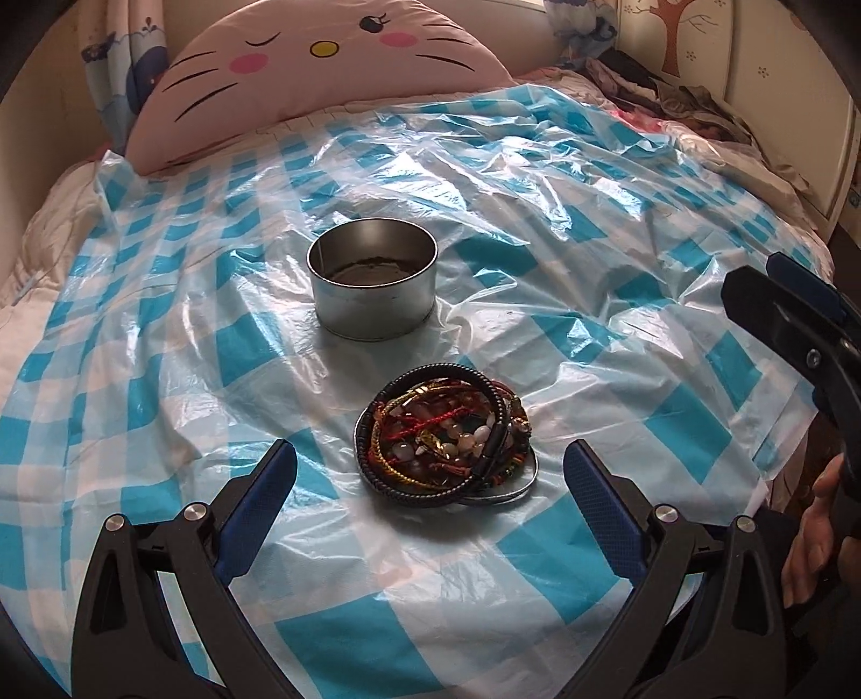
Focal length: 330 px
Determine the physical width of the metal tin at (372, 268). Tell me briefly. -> My estimate is 8.5cm.
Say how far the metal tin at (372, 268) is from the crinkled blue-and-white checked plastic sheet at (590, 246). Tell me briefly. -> About 20.3cm.
